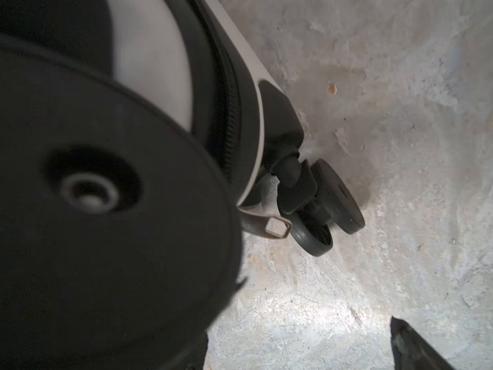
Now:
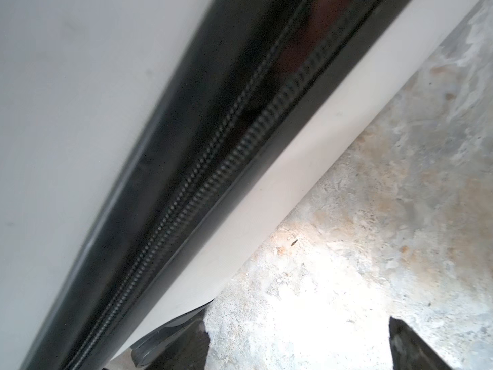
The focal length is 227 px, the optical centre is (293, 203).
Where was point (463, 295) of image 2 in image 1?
[280, 281]
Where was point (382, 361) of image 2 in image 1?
[246, 328]
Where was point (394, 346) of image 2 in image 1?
on the gripper
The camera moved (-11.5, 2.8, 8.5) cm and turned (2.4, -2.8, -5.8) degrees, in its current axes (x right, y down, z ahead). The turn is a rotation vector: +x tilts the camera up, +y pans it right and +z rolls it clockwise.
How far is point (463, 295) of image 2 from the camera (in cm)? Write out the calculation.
In image 1: (280, 281)
Lens distortion: small, but non-square pixels can throw off triangulation
Estimated depth ~ 13.9 cm
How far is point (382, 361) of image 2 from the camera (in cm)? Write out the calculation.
In image 1: (246, 328)
Lens distortion: small, but non-square pixels can throw off triangulation
Estimated depth ~ 15.8 cm
